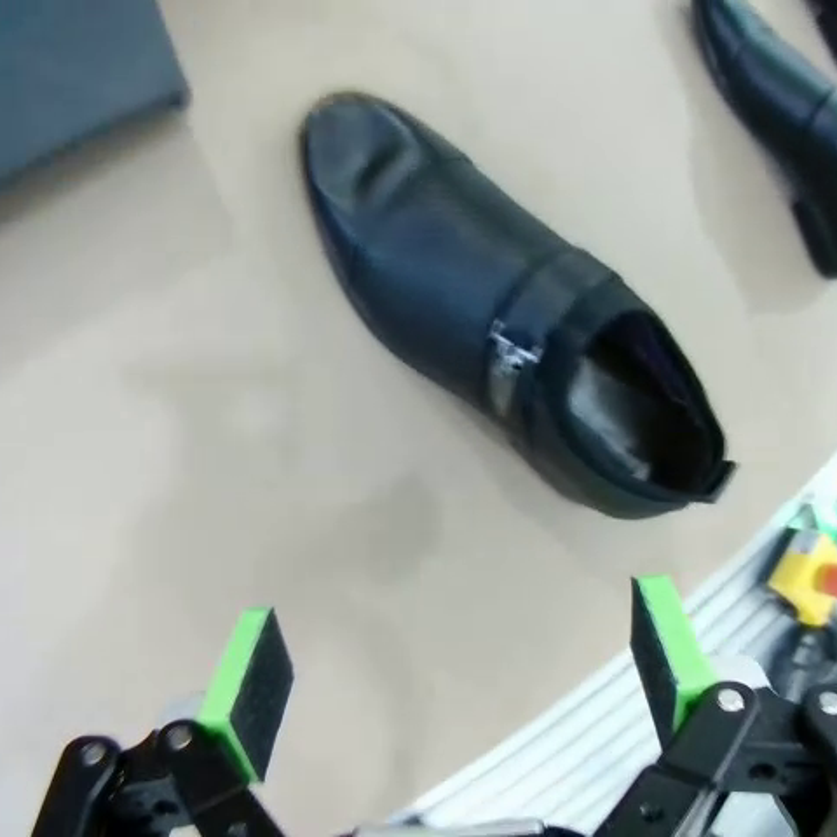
The shoe at x=462, y=283 is roughly 8.8 centimeters across.
The shoe at x=462, y=283 lies at roughly 27.2 centimeters from the camera.
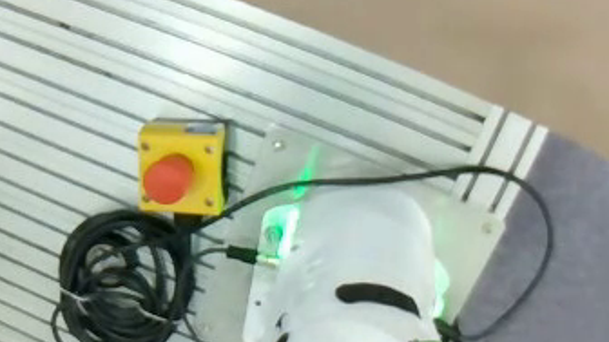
The red stop button at x=167, y=180 is roughly 4.0 centimeters across.
The red stop button at x=167, y=180 lies at roughly 53.5 centimeters from the camera.
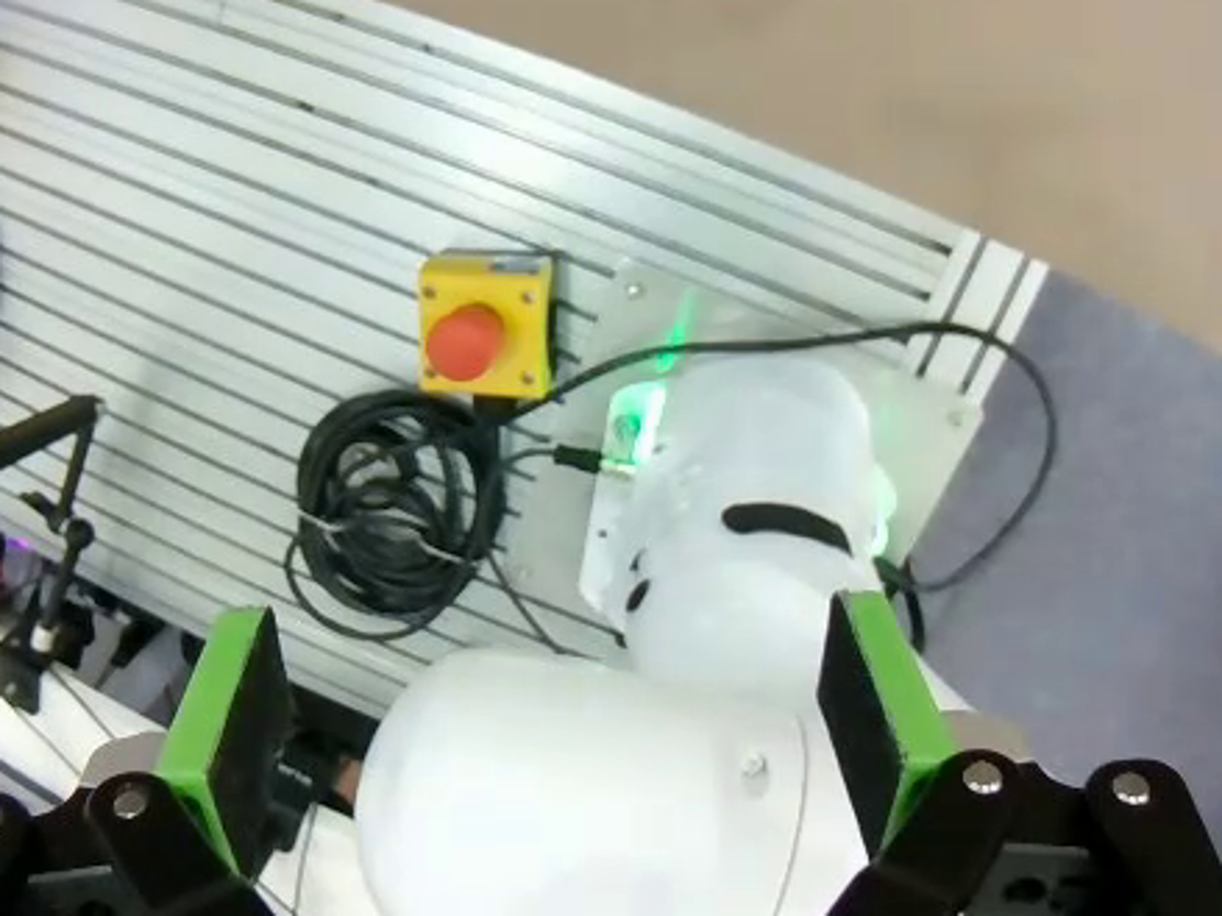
The red stop button at x=463, y=349 lies at roughly 53.3 centimeters from the camera.
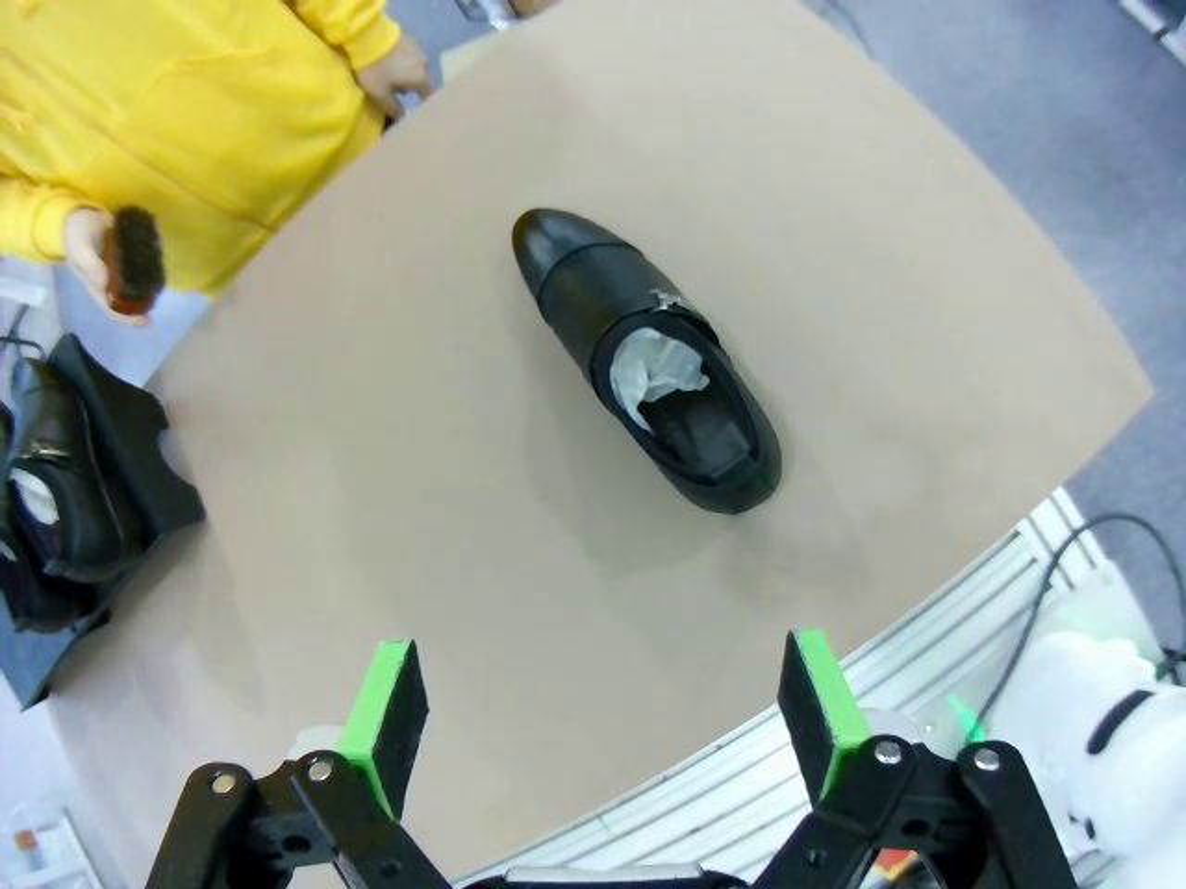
The black stand at x=130, y=421 lies at roughly 55.3 centimeters from the camera.
